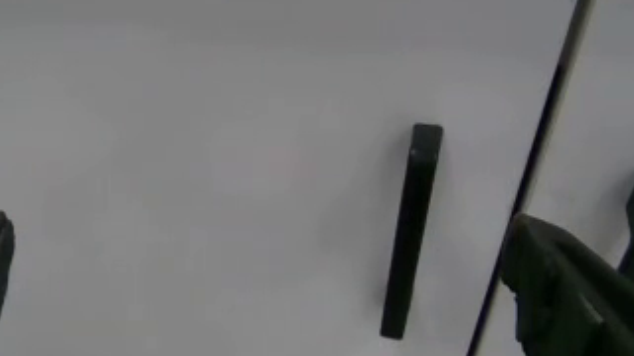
<question>How far does pixel (324, 299) lie from the point of view of this shot?</question>
<answer>Roughly 32 cm.</answer>
<question>Which is nearer in depth, pixel (44, 353) or pixel (494, 228)?</question>
<answer>Pixel (494, 228).</answer>
<question>How much distance lies between pixel (567, 184) and pixel (494, 228), point to point?</question>
<answer>Roughly 3 cm.</answer>
<question>Please tell me whether pixel (208, 267) or pixel (38, 42) is farther from the camera.</question>
<answer>Pixel (208, 267).</answer>
<question>How far is pixel (208, 267) to pixel (44, 353)?</question>
<answer>Roughly 17 cm.</answer>
<question>depth of pixel (443, 281)</question>
<answer>Roughly 30 cm.</answer>
<question>From this vantage point, how far off is pixel (567, 184)?</question>
<answer>Roughly 26 cm.</answer>
